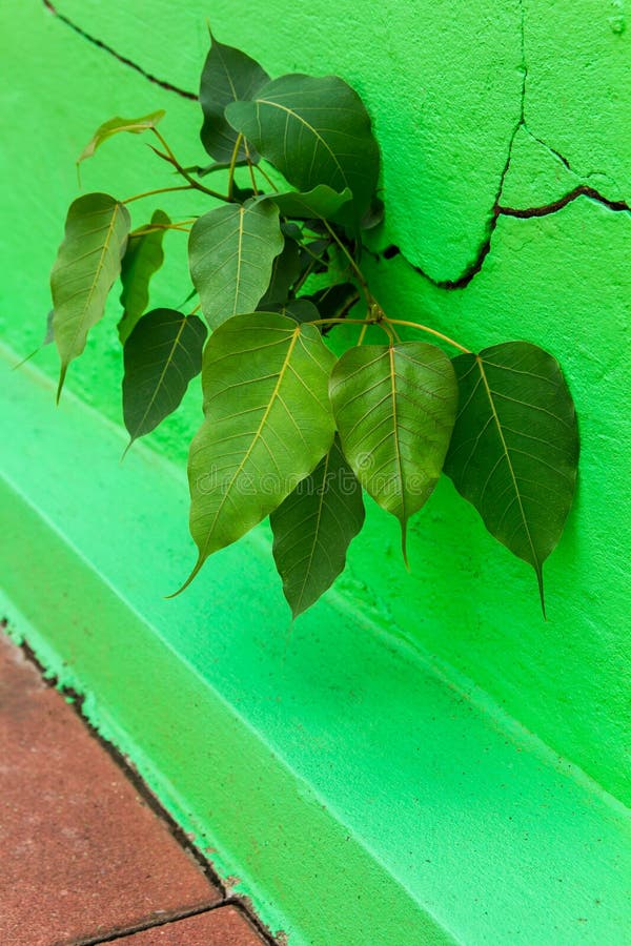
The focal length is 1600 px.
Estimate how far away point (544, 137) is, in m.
0.72
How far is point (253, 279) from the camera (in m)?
0.71
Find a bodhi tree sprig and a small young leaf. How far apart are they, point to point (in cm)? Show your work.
Bodhi tree sprig: pixel (286, 354), depth ≈ 70.0 cm
Small young leaf: pixel (256, 424), depth ≈ 69.3 cm
Difference across the image ≈ 3.3 cm
Depth difference = 70.0 - 69.3 = 0.7 cm
Distance = sqrt(difference across the image^2 + depth difference^2) = sqrt(3.3^2 + 0.7^2) = 3.4 cm
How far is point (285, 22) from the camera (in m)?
0.87
